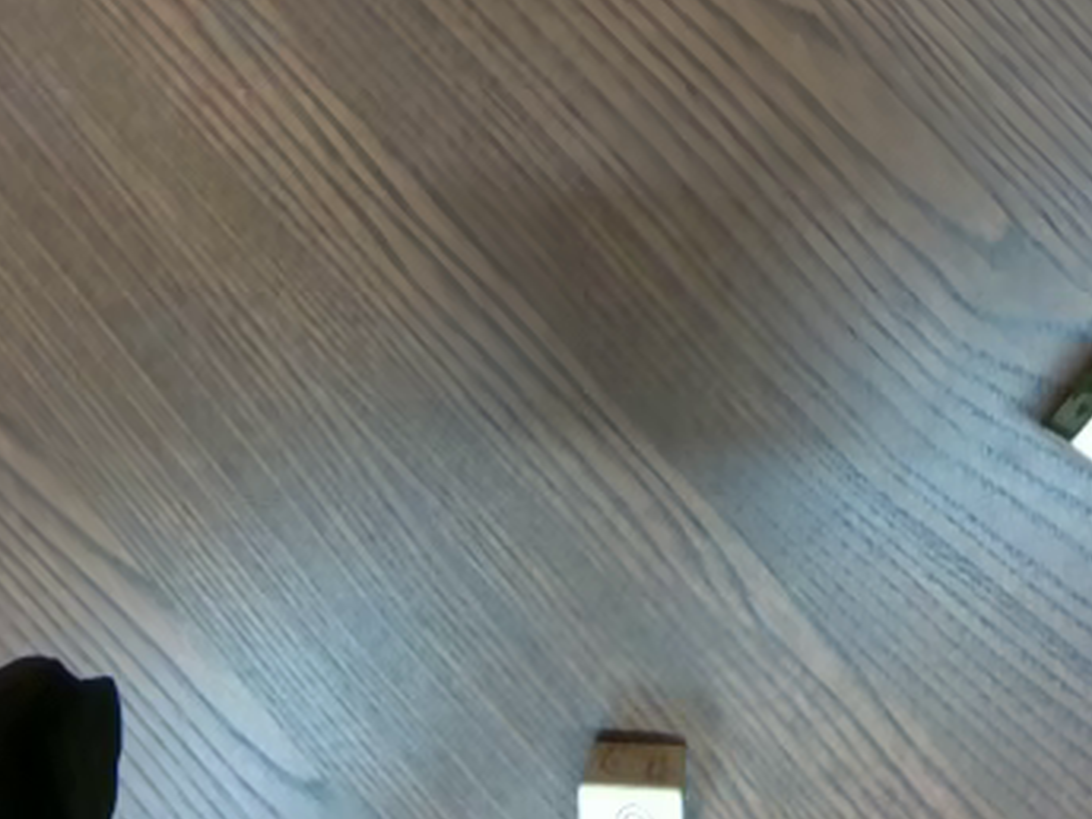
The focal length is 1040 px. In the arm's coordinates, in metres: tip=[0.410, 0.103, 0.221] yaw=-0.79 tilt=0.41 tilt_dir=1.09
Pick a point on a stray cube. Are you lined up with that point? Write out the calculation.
Stray cube: at (630, 795)
Spot straight below the gripper: (678, 421)
Gap right in the image ~ -0.011 m
Gap up in the image ~ -0.108 m
Image right, in the arm's axes = (cos(yaw), sin(yaw)) = (cos(-0.79), sin(-0.79)) = (0.704, -0.710)
Image up, in the arm's axes = (-sin(yaw), cos(yaw)) = (0.710, 0.704)
Move = gap right * image right + gap up * image up = -0.011 * (0.704, -0.710) + (-0.108) * (0.710, 0.704) = (-0.084, -0.068) m
New position = tip + move = (0.410, 0.103) + (-0.084, -0.068) = (0.326, 0.035) m
Length of the move = sqrt((-0.084)**2 + (-0.068)**2) = 0.108 m
Lined up (within 0.02 m)? 0.108 >= 0.02, so no
